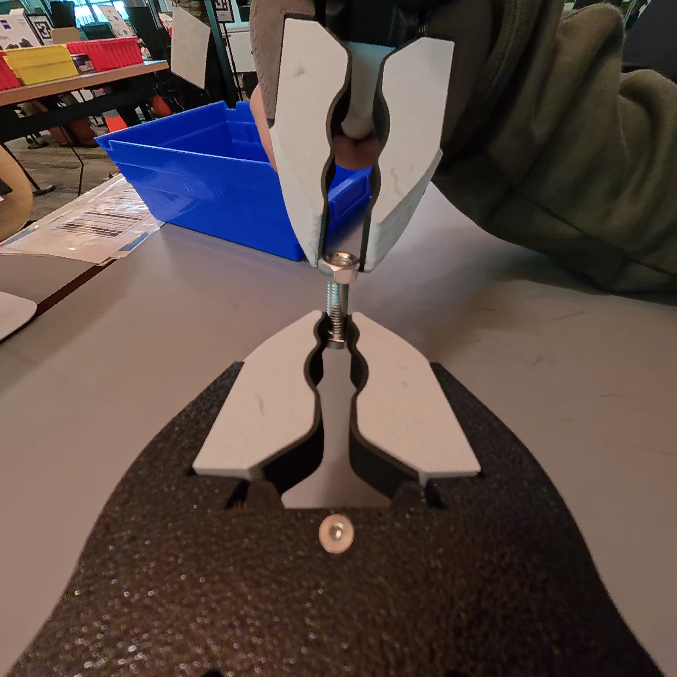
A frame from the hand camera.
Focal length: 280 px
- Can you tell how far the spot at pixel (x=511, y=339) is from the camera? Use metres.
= 0.226
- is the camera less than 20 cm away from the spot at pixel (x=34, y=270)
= nope
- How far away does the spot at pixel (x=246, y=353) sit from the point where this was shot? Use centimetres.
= 23.6
